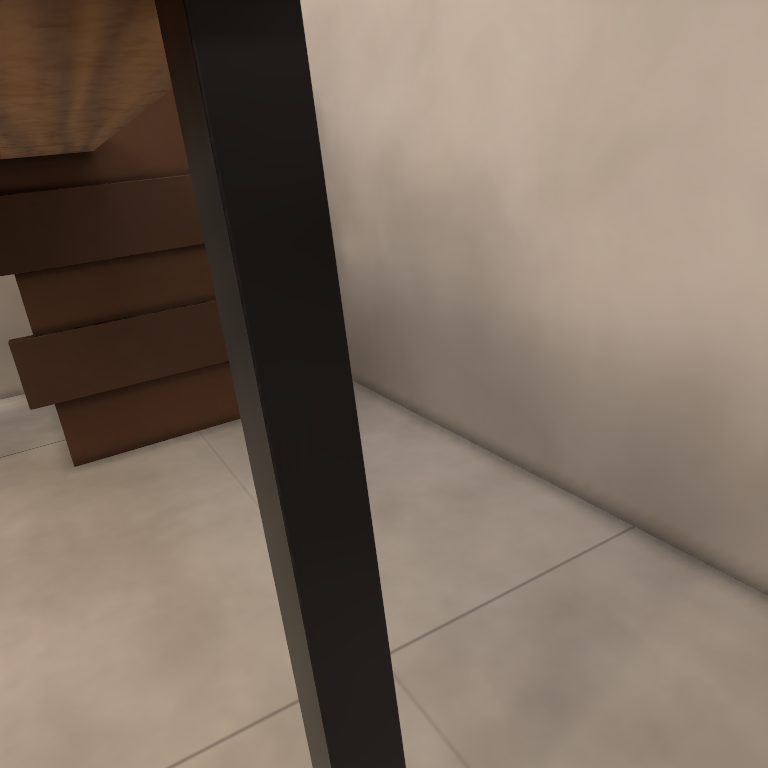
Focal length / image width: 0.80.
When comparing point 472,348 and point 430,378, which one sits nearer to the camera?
point 472,348

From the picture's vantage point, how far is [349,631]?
1.414 feet

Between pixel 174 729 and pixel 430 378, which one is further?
pixel 430 378

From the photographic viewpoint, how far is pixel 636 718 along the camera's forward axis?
67.8 cm

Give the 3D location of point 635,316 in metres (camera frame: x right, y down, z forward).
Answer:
(0.366, -0.098, 0.900)

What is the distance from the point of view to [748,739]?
64.0 centimetres

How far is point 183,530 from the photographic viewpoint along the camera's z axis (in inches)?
45.70

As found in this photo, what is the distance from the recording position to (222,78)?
0.31 metres

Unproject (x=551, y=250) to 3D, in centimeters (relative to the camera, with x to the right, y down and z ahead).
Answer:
(27.4, -21.8, 101.2)

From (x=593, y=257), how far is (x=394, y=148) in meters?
0.59

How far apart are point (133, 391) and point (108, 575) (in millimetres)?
581

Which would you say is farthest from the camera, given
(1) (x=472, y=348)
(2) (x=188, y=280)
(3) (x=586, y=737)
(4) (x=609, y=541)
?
(2) (x=188, y=280)

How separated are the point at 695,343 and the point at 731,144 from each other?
0.816 feet

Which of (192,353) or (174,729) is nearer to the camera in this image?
(174,729)

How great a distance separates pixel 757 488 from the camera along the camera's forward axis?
80.2cm

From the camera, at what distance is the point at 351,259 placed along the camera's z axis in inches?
65.39

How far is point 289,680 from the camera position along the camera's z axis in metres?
0.79

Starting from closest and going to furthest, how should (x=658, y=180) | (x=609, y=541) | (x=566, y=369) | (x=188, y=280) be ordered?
(x=658, y=180)
(x=609, y=541)
(x=566, y=369)
(x=188, y=280)

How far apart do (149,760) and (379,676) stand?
414 mm

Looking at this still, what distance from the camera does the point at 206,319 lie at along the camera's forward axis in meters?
1.55

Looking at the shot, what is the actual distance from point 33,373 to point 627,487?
1.25 meters

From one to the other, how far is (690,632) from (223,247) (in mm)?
760

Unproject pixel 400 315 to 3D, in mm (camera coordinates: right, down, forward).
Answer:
(40, -167, 1507)
